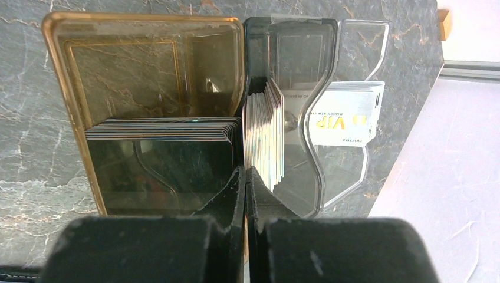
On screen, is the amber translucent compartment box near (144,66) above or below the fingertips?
Above.
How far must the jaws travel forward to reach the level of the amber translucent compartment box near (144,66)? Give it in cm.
~6.0 cm.
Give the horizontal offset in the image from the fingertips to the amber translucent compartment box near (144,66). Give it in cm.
Left: 6.6 cm.
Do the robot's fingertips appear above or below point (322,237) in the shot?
Above.
